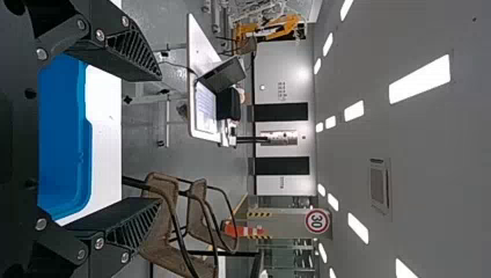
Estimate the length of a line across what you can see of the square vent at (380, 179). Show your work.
True size ≈ 83.8 cm
Endpoints: (380, 159), (380, 212)
Size in the image = 212 - 159 = 53 px
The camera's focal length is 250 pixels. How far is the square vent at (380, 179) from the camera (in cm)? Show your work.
Distance = focal length × true size / size in the image = 250 × 83.8 / 53 = 395.3 cm
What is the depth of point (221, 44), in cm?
488.9
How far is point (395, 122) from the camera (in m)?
3.50
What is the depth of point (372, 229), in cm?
438.0
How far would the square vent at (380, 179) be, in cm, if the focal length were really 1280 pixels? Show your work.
Distance = focal length × true size / size in the image = 1280 × 83.8 / 53 = 2023.8 cm
